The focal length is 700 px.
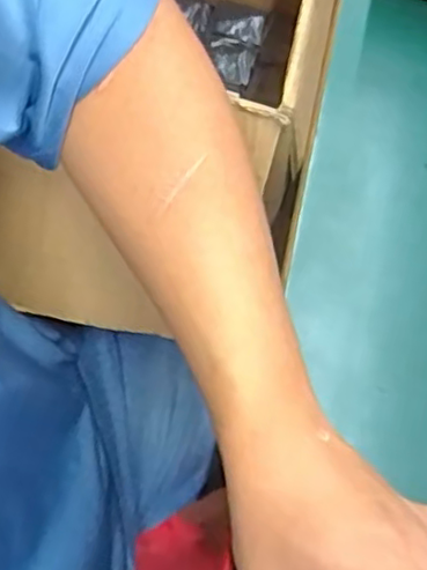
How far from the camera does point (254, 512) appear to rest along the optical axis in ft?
1.114

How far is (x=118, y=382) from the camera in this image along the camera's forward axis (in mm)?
558

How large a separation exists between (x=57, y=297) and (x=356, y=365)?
0.208m

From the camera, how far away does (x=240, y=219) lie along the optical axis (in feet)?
1.155

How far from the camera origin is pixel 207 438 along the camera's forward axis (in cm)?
58.5

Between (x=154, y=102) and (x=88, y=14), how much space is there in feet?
0.162

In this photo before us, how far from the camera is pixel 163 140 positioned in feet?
1.091

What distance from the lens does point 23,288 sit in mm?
495

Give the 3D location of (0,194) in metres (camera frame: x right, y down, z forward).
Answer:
(-0.135, -0.060, 0.468)

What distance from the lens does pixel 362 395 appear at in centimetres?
40.9

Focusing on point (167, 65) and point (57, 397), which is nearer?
point (167, 65)

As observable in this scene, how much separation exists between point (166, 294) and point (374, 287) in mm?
141

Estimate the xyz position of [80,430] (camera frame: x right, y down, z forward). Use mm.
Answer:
(-83, 90, 490)

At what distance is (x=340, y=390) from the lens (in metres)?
0.409

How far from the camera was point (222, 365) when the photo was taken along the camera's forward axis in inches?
13.61

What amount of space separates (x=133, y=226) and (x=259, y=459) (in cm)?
12.4

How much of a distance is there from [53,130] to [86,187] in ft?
0.118

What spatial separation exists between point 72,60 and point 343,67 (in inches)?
9.18

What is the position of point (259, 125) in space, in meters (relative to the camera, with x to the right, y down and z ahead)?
(0.027, -0.095, 0.407)

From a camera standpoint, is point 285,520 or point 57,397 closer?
point 285,520
